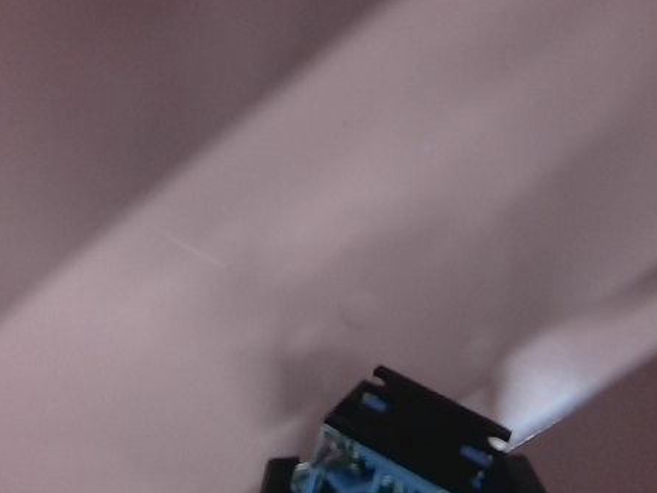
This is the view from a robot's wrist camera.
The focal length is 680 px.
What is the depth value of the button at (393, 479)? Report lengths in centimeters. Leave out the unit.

11.4

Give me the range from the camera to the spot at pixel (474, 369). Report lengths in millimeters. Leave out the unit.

160

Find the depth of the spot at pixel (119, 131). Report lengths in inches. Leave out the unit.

6.1

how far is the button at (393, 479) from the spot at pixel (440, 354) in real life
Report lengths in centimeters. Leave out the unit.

5.0

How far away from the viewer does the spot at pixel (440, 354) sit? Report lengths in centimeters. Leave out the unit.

16.0

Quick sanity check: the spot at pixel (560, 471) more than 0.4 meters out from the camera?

No.

